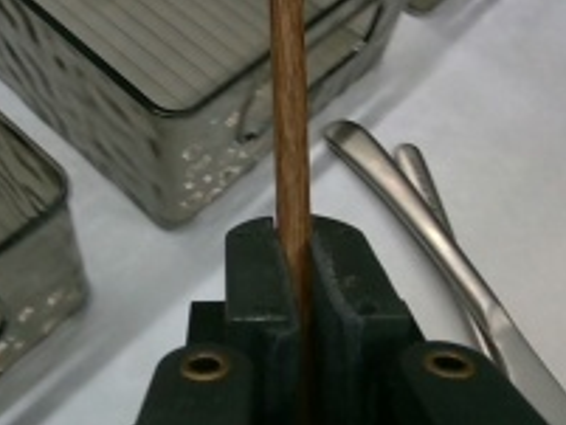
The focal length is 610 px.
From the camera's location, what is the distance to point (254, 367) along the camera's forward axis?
0.073 meters

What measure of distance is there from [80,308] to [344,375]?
168 mm

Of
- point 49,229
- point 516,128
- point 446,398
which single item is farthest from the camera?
point 516,128

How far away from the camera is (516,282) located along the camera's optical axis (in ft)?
0.861

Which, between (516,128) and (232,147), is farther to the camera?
(516,128)

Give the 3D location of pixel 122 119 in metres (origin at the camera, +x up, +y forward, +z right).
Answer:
(0.031, 0.204, -0.054)

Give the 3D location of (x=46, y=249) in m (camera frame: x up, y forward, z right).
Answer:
(-0.011, 0.173, -0.069)

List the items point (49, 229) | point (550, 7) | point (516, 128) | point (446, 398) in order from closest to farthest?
point (446, 398)
point (49, 229)
point (516, 128)
point (550, 7)

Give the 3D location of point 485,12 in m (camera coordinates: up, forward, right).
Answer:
(0.109, 0.344, 0.110)

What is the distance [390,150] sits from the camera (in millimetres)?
287

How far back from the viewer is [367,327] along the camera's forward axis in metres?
0.076

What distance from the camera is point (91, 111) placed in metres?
0.218

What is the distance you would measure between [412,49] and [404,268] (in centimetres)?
12.6

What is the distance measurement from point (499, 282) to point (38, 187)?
7.34 inches

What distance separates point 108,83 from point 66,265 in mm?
60

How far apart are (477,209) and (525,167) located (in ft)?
0.122

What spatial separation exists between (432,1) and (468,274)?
0.158 meters

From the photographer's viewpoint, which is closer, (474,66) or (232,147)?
(232,147)

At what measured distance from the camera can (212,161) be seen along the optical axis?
22.5 centimetres

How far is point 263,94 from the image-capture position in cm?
21.8

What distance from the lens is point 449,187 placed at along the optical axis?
28.2 centimetres

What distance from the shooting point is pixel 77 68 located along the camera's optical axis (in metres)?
0.202
